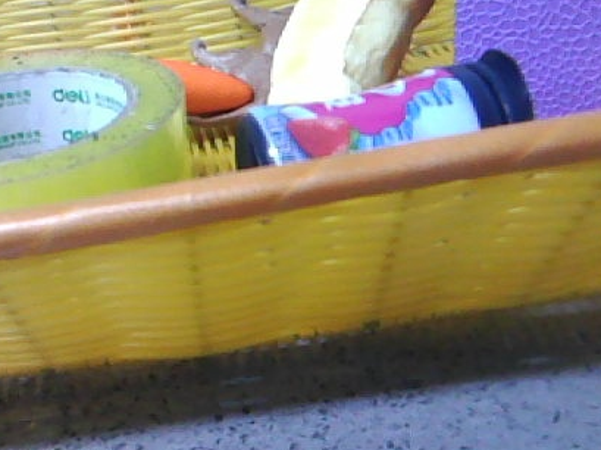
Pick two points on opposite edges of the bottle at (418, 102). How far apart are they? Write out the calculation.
True size ≈ 8.3 cm
Edge pixels: (236, 139), (524, 82)
Size in pixels = √((524 − 236)² + (139 − 82)²) = 294 px
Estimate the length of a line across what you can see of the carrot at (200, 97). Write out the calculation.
True size ≈ 2.0 cm
Edge pixels: (195, 115), (209, 68)
Size in pixels = √((209 − 195)² + (115 − 68)²) = 49 px
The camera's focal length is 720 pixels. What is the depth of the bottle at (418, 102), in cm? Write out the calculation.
Distance = focal length × true size ÷ size in pixels = 720 × 8.3 ÷ 294 = 20.3 cm
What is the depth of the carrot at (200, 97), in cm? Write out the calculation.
Distance = focal length × true size ÷ size in pixels = 720 × 2.0 ÷ 49 = 29.4 cm
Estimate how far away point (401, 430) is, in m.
0.18
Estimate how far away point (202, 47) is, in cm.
32.9
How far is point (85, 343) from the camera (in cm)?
18.1
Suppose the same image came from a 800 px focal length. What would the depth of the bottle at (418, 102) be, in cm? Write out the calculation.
Distance = focal length × true size ÷ size in pixels = 800 × 8.3 ÷ 294 = 22.6 cm
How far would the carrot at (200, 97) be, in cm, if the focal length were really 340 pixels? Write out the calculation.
Distance = focal length × true size ÷ size in pixels = 340 × 2.0 ÷ 49 = 13.9 cm
